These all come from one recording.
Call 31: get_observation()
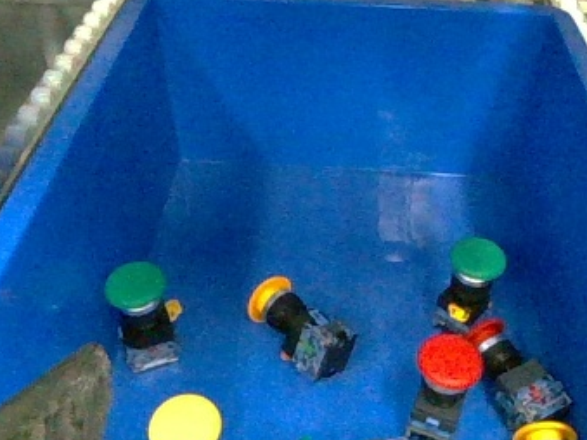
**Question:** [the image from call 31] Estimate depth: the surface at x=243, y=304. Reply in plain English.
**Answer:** It's about 54.3 centimetres away.

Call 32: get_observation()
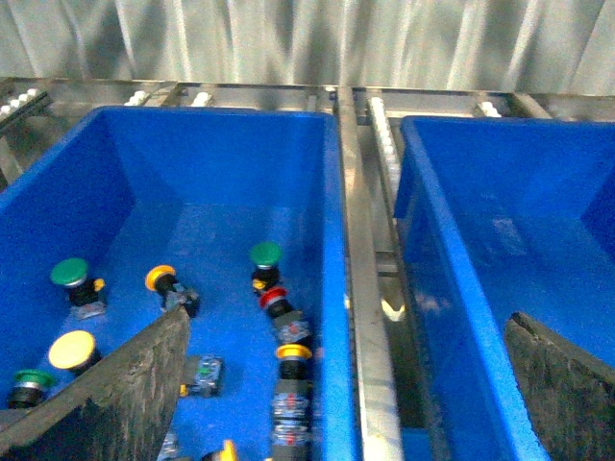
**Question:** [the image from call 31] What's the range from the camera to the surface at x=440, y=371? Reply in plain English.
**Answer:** Maybe 39.0 centimetres.

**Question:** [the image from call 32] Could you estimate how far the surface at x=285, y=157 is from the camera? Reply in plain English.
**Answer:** I'd say 61.5 centimetres.

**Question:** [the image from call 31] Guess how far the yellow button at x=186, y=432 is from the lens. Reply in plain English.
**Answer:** It's about 36.5 centimetres away.

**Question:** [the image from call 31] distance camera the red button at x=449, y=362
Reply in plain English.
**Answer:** It's about 39.3 centimetres away.

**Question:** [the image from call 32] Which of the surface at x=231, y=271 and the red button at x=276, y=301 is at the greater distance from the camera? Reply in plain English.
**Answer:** Probably the surface at x=231, y=271.

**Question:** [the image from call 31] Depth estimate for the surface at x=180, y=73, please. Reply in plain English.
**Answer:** Roughly 62.8 centimetres.

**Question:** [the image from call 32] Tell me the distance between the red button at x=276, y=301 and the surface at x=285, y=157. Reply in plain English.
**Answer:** Roughly 25.3 centimetres in a straight line.

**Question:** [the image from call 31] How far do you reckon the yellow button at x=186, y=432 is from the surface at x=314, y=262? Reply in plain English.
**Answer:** ~23.6 centimetres

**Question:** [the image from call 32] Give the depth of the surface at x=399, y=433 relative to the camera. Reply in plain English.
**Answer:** 36.1 centimetres, roughly.

